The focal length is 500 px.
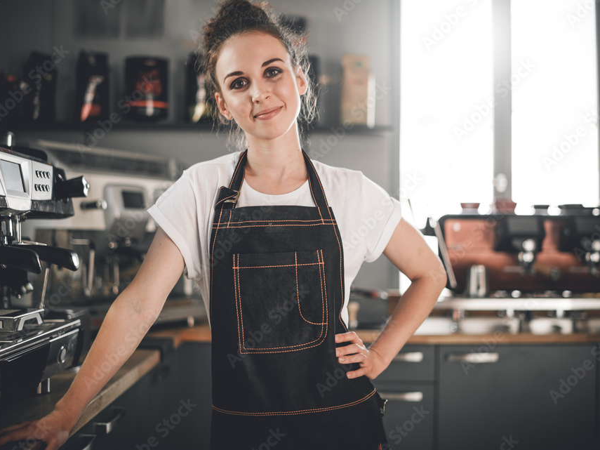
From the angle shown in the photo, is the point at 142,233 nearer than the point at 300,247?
No

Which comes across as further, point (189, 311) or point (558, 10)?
point (558, 10)

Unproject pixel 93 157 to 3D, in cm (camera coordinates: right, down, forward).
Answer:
(-91, -30, 221)

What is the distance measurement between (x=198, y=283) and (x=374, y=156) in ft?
5.56

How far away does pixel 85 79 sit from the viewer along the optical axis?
2.37 m

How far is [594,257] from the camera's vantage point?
82.6 inches

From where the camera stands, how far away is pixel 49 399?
104 centimetres

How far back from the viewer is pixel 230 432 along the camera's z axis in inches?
40.3

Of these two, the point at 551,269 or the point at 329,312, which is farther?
the point at 551,269

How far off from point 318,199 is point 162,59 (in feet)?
5.44

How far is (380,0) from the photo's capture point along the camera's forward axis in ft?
8.61

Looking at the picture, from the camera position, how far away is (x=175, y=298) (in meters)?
2.06

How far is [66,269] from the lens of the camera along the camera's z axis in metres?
1.72

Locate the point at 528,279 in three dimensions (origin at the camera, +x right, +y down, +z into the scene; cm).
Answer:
(97, 23, 212)

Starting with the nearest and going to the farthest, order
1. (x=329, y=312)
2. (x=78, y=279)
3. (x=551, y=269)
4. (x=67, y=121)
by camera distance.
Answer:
(x=329, y=312), (x=78, y=279), (x=551, y=269), (x=67, y=121)

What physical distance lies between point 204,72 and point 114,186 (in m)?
0.88

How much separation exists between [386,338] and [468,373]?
92cm

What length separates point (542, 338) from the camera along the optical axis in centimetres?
197

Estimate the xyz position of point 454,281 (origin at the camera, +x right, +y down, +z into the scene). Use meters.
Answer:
(0.64, 0.23, 2.06)

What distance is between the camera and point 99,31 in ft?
8.43

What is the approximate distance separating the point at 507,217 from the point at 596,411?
834 millimetres

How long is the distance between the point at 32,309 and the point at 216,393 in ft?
1.46

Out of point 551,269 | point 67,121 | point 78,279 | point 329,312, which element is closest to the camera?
point 329,312
